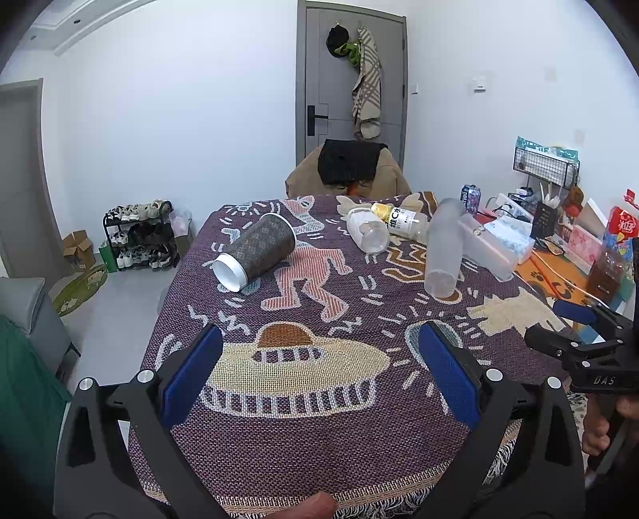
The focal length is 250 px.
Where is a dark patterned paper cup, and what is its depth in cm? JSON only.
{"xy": [256, 256], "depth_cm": 36.6}
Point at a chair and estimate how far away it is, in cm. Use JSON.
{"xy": [305, 177], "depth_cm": 116.2}
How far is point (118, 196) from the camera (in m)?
1.531
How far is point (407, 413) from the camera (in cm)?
20.0
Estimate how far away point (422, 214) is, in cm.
50.7
